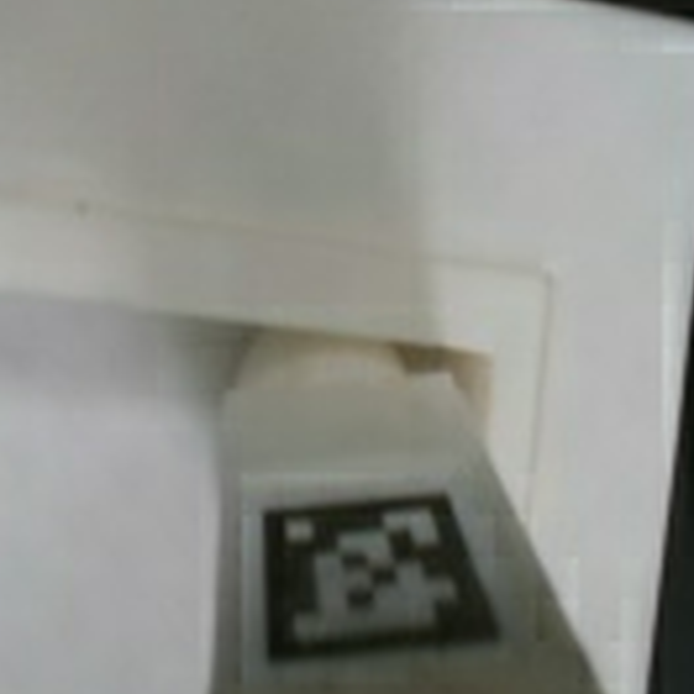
Query: Looking at this photo, what's the depth of pixel (x=354, y=76)?
Result: Estimated at 11 centimetres.
Query: is pixel (x=276, y=349) more distant from the lens than pixel (x=76, y=654)
(yes/no)
Result: no
Query: the depth at pixel (x=649, y=281)?
Result: It's about 11 centimetres away.
Query: Estimate how far from the lens pixel (x=28, y=160) is.
Result: Around 10 centimetres.
Query: Depth reading at pixel (x=601, y=97)?
Result: 11 centimetres.
